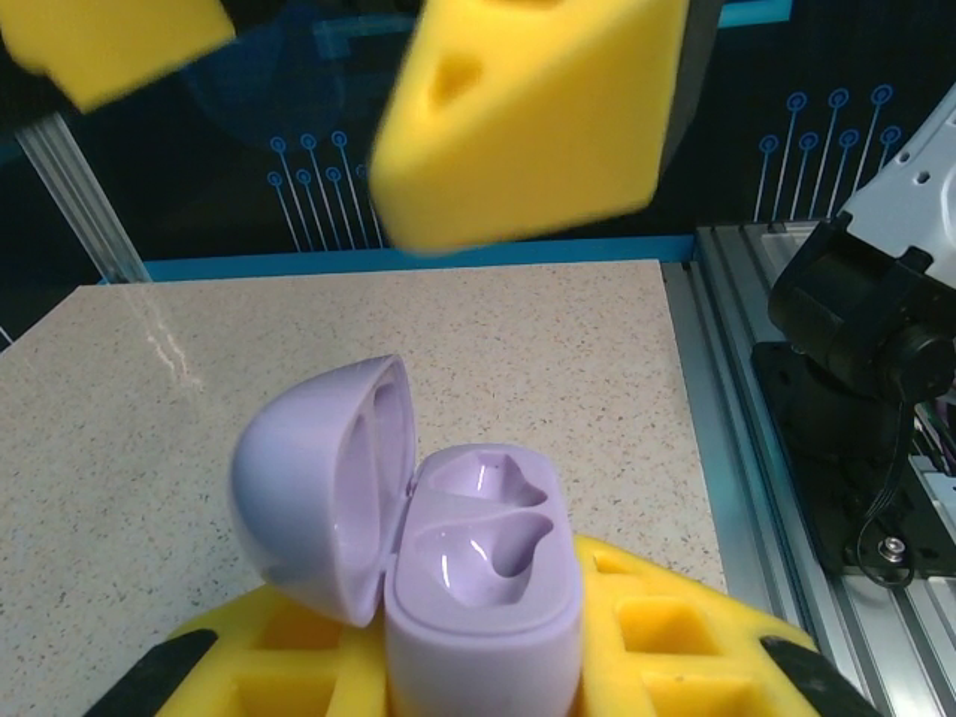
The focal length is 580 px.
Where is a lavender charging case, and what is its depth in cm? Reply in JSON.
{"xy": [463, 541], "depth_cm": 6.5}
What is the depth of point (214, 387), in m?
0.530
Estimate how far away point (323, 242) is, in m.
0.722
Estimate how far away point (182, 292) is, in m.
0.679
